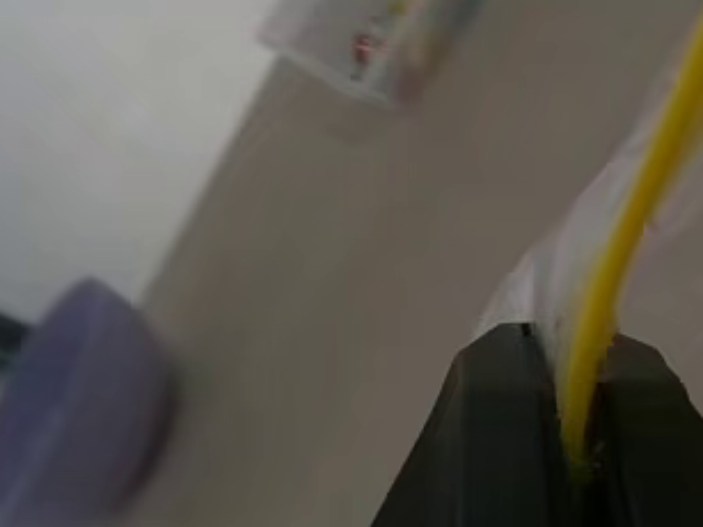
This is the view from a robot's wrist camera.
Give me the range from the camera to point (198, 216). Give it in m. Just the number.
=> 0.584
How far into the scene is point (516, 459), counting from the camera? Give it in m. Just the number.
=> 0.067
For the log: distance between point (56, 431) and point (516, 459)? Give it in m. Just the number.
=> 0.385
Distance of point (468, 46) from camera < 0.6m? (Y/N)
=> Y
What's the depth of point (122, 381) in this frame? Give it in m. Just the number.
=> 0.444
